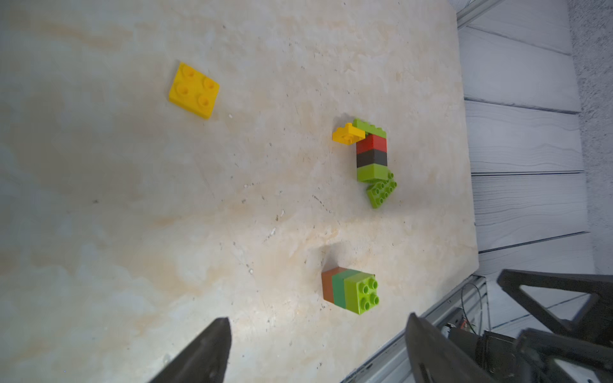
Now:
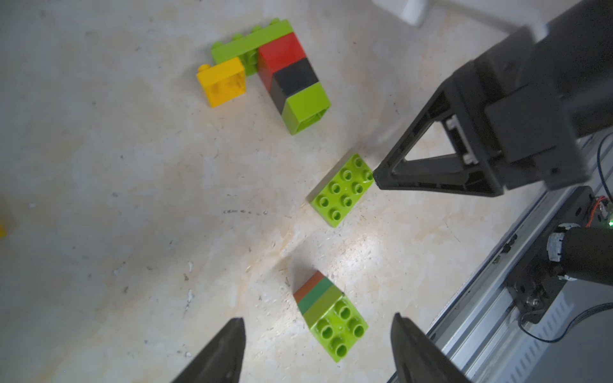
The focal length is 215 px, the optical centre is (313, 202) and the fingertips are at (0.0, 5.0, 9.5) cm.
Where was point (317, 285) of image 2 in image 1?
[343, 272]
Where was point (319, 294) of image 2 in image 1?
[348, 275]
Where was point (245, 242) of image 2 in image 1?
[314, 221]
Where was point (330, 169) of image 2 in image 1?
[365, 212]
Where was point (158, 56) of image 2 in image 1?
[323, 100]
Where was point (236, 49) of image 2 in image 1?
[365, 128]
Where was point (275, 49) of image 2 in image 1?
[378, 140]
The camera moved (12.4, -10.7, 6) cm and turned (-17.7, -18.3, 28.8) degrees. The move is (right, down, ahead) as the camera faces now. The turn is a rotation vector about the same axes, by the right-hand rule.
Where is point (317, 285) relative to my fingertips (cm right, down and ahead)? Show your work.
Match in image 1: (343, 272)
Lens distortion: small
Without the rotation = (343, 272) rotated by (17.7, 18.3, -28.8) degrees = (431, 167)
Shift in y = 167 - 285 = -118 px
Pixels from centre = 167 - 202 = -35 px
Depth = (focal length × move down - pixels from centre × move ahead) / shift = (215 × (-10.7) - (-35) × 6) / (-118) = (-2300.5 - (-210)) / (-118) = -2090.5 / (-118) = 17.7 cm
Right of the camera ≈ 0.3 cm
Down from the camera ≈ 6.4 cm
Offset = (right, down, depth) - fingertips = (0.3, 6.4, 17.7) - (0.0, 5.0, 9.5) = (0.3, 1.4, 8.2) cm
Between the fingers? no
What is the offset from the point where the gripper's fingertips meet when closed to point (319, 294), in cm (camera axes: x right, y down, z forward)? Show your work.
Match in image 1: (348, 275)
Lens distortion: small
Without the rotation = (348, 275) rotated by (17.7, 18.3, -28.8) degrees = (438, 167)
Shift in y = 167 - 294 = -127 px
Pixels from centre = 167 - 202 = -35 px
Depth = (focal length × move down - pixels from centre × move ahead) / shift = (215 × (-10.7) - (-35) × 6) / (-127) = (-2300.5 - (-210)) / (-127) = -2090.5 / (-127) = 16.5 cm
Right of the camera ≈ 0.4 cm
Down from the camera ≈ 6.6 cm
Offset = (right, down, depth) - fingertips = (0.4, 6.6, 16.5) - (0.0, 5.0, 9.5) = (0.4, 1.6, 7.0) cm
Between the fingers? no
